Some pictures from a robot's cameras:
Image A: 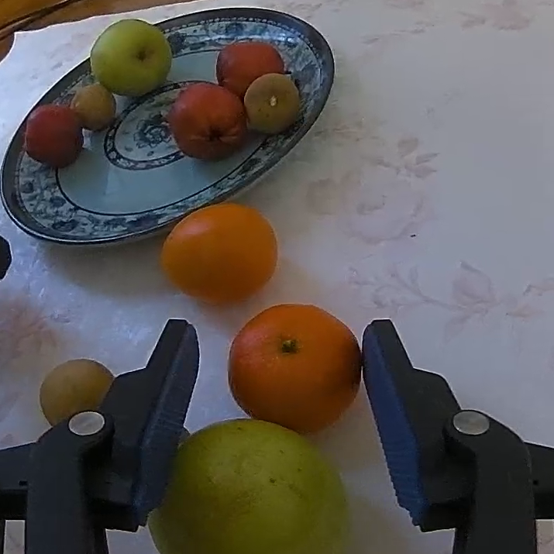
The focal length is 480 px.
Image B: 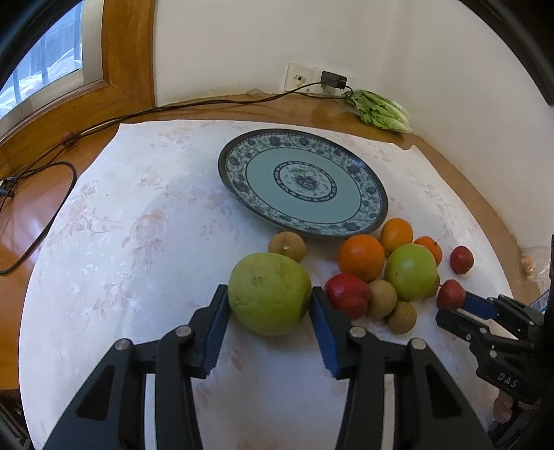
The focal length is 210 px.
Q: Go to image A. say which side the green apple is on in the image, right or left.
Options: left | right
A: left
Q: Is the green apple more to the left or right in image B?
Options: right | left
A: right
